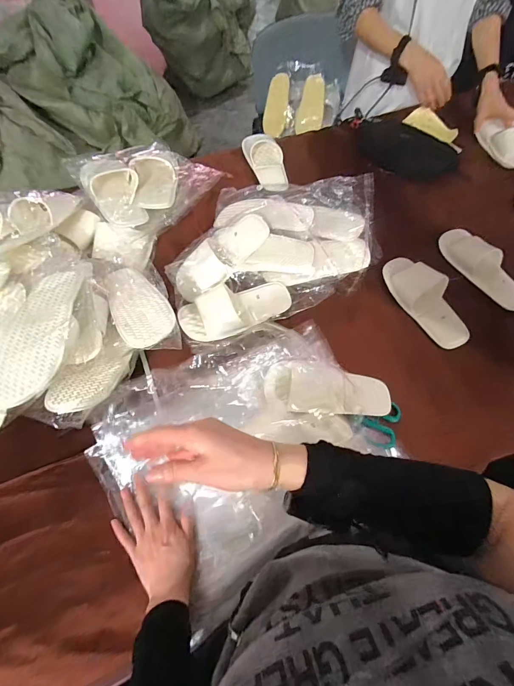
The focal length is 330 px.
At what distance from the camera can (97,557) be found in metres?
0.498

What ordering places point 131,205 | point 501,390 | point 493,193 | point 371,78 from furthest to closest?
point 371,78, point 493,193, point 131,205, point 501,390

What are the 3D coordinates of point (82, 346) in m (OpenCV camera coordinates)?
(-0.290, 0.006, 0.545)

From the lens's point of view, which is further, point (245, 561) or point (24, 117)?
point (24, 117)

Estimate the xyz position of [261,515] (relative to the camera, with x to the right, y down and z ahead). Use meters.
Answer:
(0.006, 0.250, 0.476)

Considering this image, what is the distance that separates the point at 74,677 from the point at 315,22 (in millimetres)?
1970

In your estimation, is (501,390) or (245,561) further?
(501,390)

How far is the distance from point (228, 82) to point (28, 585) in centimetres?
277.7

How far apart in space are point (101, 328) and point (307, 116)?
133.6 cm

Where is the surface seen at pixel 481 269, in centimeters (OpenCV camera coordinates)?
(50.3, -16.5, 73.7)

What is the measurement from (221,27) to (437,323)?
93.52 inches

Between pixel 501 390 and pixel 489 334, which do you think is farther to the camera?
pixel 489 334

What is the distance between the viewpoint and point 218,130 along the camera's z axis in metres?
2.231

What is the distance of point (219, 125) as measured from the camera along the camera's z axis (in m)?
2.217

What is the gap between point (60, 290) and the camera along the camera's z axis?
565 mm

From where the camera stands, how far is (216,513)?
1.693 ft

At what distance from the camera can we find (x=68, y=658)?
1.443 ft

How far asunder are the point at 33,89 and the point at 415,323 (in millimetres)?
1780

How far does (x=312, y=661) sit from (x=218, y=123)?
2627 mm

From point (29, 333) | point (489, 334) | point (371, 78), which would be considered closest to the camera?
point (29, 333)

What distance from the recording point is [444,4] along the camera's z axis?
893 millimetres

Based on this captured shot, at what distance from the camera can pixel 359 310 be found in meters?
0.709

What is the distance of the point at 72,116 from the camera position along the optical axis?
1392 mm
